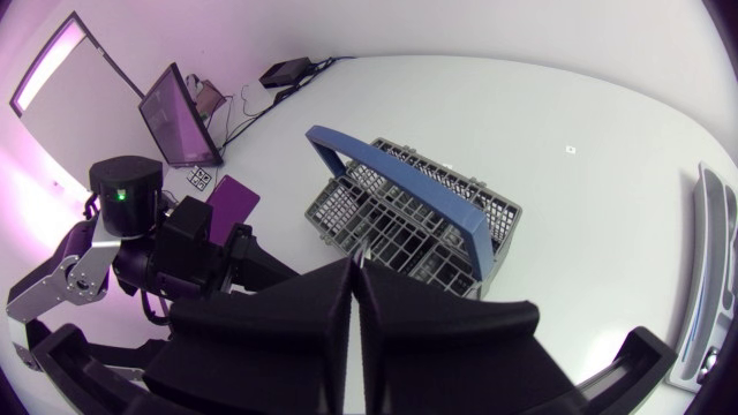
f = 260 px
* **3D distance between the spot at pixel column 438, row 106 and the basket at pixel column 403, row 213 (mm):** 346
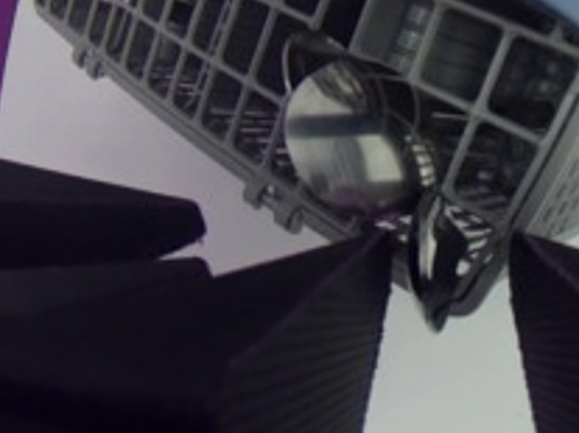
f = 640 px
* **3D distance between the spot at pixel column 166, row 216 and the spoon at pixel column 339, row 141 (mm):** 55
